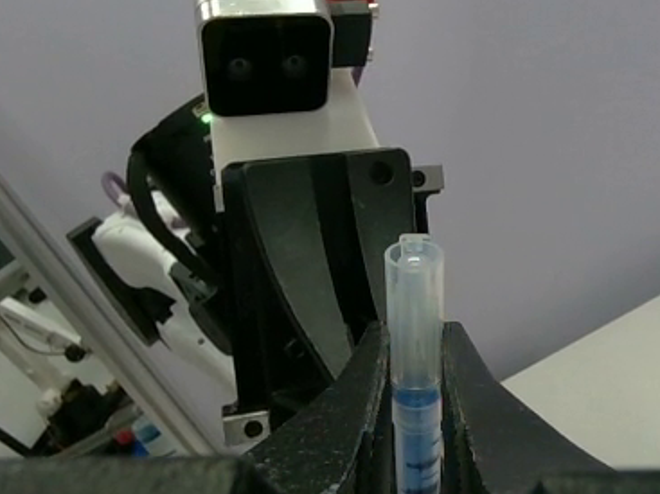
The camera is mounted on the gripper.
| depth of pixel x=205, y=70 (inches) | 9.0 |
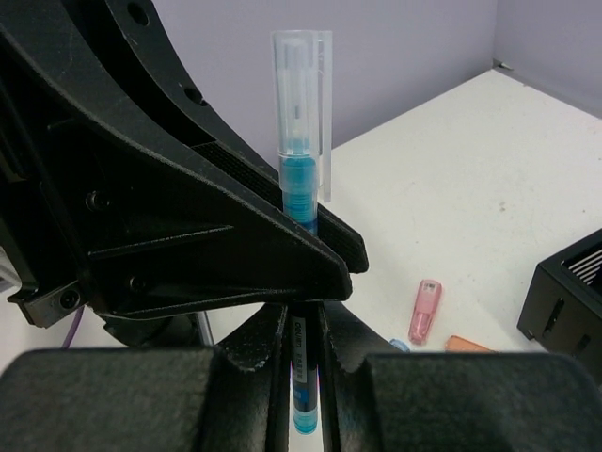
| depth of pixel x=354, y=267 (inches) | 4.5 |
